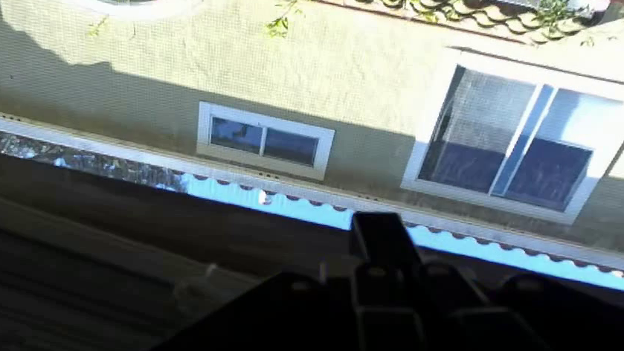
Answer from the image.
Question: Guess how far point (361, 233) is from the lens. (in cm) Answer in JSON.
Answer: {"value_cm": 15.4}

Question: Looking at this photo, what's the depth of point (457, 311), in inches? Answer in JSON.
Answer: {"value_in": 4.2}

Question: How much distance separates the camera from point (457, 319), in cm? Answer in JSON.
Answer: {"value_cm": 10.4}

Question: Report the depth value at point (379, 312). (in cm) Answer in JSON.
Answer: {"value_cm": 10.4}

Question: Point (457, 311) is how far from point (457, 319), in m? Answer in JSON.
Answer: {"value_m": 0.004}

